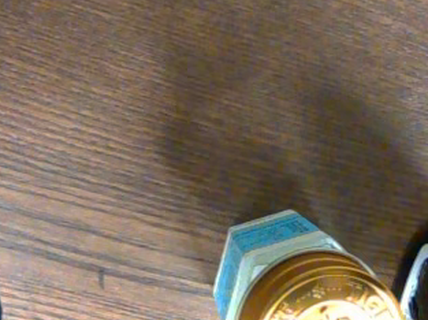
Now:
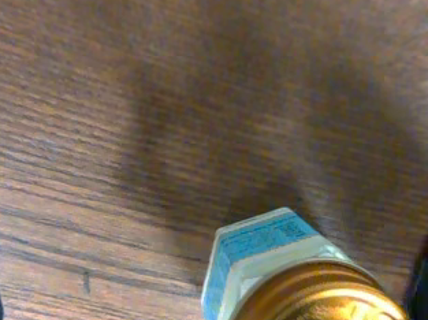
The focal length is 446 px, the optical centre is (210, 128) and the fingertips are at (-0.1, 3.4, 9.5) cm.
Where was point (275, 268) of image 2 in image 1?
[282, 256]
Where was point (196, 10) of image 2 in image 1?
[200, 35]
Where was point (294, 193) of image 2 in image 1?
[288, 199]
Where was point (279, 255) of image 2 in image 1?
[285, 246]
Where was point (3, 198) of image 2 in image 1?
[27, 203]
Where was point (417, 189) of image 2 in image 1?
[401, 196]
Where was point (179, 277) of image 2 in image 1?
[185, 276]
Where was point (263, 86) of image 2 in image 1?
[259, 103]
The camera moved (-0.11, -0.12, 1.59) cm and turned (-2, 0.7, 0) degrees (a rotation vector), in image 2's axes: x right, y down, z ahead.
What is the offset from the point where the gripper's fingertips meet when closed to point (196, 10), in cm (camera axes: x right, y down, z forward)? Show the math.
In image 1: (200, 35)
Lens distortion: small, but the point shifts too little to triangulate reliably
Depth by eye ≈ 13.1 cm
Right of the camera = (x − centre x) × depth ÷ focal length = (196 − 210) × 13.1 ÷ 446 = -0.4 cm
Down from the camera = (y − centre y) × depth ÷ focal length = (10 − 128) × 13.1 ÷ 446 = -3.5 cm
Offset = (right, down, depth) − fingertips = (-0.4, -3.5, 13.1) − (-0.1, 3.4, 9.5) = (-0.3, -6.9, 3.6) cm
Between the fingers? no
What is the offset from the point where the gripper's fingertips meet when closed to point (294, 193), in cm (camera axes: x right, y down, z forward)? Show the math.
In image 1: (288, 199)
Lens distortion: small
With the camera's turn undone = (288, 199) rotated by (2, -0.7, 0) degrees = (282, 183)
Disparity in x = 282 − 294 = -12 px
Pixels from centre = 282 − 210 = 72 px
Depth = (focal length × move right − pixels from centre × move ahead) ÷ disparity = (446 × (-0.11) − 72 × 1.59) ÷ (-12) = (-49.06 − 114.48) ÷ (-12) = -163.54 ÷ (-12) = 13.6 cm
Right of the camera = (x − centre x) × depth ÷ focal length = (294 − 210) × 13.6 ÷ 446 = 2.6 cm
Down from the camera = (y − centre y) × depth ÷ focal length = (193 − 128) × 13.6 ÷ 446 = 2.0 cm
Offset = (right, down, depth) − fingertips = (2.6, 2.0, 13.6) − (-0.1, 3.4, 9.5) = (2.7, -1.4, 4.1) cm
Between the fingers? no
